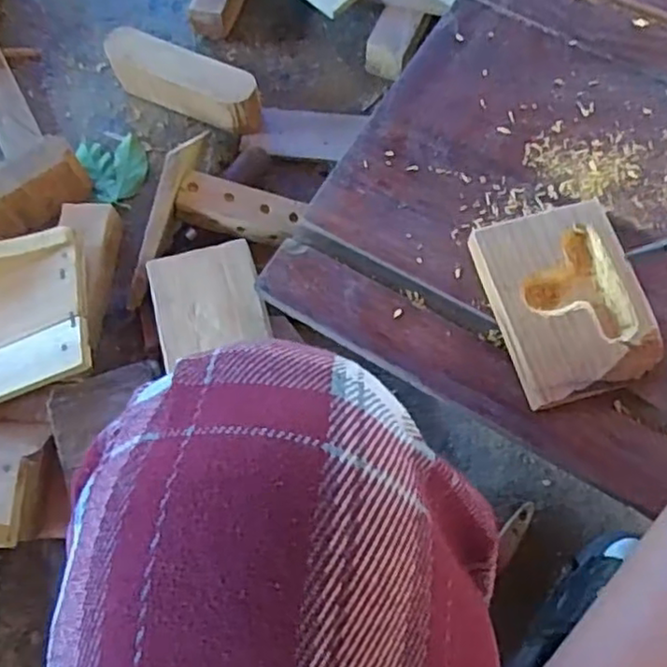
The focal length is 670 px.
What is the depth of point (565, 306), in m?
0.489
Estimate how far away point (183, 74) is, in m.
0.755
